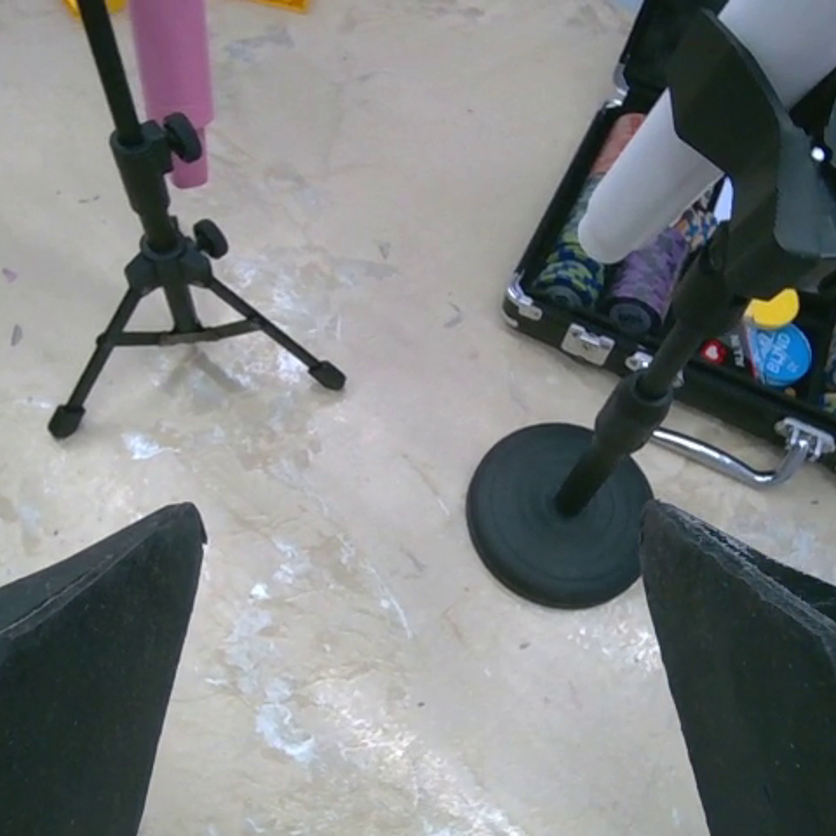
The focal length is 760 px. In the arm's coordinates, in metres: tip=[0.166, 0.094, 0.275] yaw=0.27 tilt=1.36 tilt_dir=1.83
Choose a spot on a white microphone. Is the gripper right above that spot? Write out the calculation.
White microphone: at (798, 35)
Where the gripper would land: (379, 756)
Gap right in the image ~ 0.095 m
Gap up in the image ~ 0.131 m
Image right, in the arm's axes = (cos(yaw), sin(yaw)) = (cos(0.27), sin(0.27)) = (0.964, 0.267)
Image up, in the arm's axes = (-sin(yaw), cos(yaw)) = (-0.267, 0.964)
Move = gap right * image right + gap up * image up = 0.095 * (0.964, 0.267) + 0.131 * (-0.267, 0.964) = (0.057, 0.152) m
Goal = tip + move = (0.166, 0.094) + (0.057, 0.152) = (0.223, 0.246) m
Length of the move = sqrt(0.057**2 + 0.152**2) = 0.162 m
Lined up (within 0.02 m)? 0.162 >= 0.02, so no
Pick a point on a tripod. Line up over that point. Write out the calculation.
Tripod: at (168, 269)
Where the gripper would land: (379, 756)
Gap right in the image ~ -0.119 m
Gap up in the image ~ 0.216 m
Image right, in the arm's axes = (cos(yaw), sin(yaw)) = (cos(0.27), sin(0.27)) = (0.964, 0.267)
Image up, in the arm's axes = (-sin(yaw), cos(yaw)) = (-0.267, 0.964)
Move = gap right * image right + gap up * image up = -0.119 * (0.964, 0.267) + 0.216 * (-0.267, 0.964) = (-0.172, 0.176) m
Goal = tip + move = (0.166, 0.094) + (-0.172, 0.176) = (-0.006, 0.270) m
Length of the move = sqrt((-0.172)**2 + 0.176**2) = 0.246 m
Lined up to begin with (within 0.02 m)? 0.246 >= 0.02, so no
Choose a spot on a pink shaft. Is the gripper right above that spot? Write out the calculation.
Pink shaft: at (173, 51)
Where the gripper would land: (379, 756)
Gap right in the image ~ -0.105 m
Gap up in the image ~ 0.261 m
Image right, in the arm's axes = (cos(yaw), sin(yaw)) = (cos(0.27), sin(0.27)) = (0.964, 0.267)
Image up, in the arm's axes = (-sin(yaw), cos(yaw)) = (-0.267, 0.964)
Move = gap right * image right + gap up * image up = -0.105 * (0.964, 0.267) + 0.261 * (-0.267, 0.964) = (-0.171, 0.224) m
Goal = tip + move = (0.166, 0.094) + (-0.171, 0.224) = (-0.005, 0.318) m
Length of the move = sqrt((-0.171)**2 + 0.224**2) = 0.282 m
Lined up (within 0.02 m)? 0.282 >= 0.02, so no
